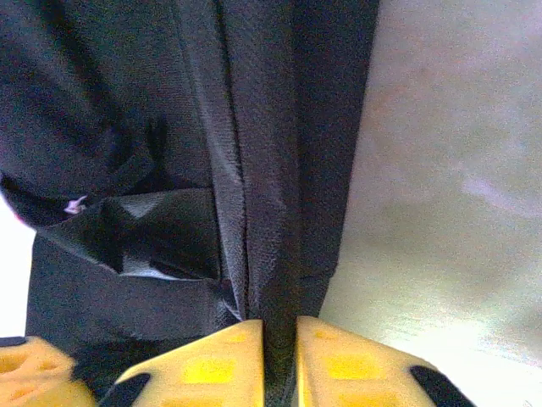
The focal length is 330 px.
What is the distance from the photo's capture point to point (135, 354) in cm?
16.5

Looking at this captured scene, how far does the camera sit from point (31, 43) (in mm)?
129

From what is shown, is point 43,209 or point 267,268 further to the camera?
point 43,209

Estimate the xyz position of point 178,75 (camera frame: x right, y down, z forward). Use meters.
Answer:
(-0.034, -0.046, 0.117)

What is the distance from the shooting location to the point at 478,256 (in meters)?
0.095

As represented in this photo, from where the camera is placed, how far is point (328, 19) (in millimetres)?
96

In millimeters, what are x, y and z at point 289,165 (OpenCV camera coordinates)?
(4, -10, 84)

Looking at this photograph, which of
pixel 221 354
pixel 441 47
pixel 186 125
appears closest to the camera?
pixel 221 354

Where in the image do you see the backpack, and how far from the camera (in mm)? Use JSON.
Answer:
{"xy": [279, 254], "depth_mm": 88}

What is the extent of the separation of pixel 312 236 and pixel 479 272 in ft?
0.168

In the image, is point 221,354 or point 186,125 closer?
point 221,354

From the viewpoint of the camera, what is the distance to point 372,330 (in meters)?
0.122

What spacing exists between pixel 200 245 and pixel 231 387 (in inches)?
2.93

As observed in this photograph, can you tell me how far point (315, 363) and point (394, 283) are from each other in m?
0.059

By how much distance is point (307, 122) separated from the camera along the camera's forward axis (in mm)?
102

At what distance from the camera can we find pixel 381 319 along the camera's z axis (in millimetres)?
118

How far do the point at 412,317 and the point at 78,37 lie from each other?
160 millimetres

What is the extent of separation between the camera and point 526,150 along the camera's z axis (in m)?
0.085
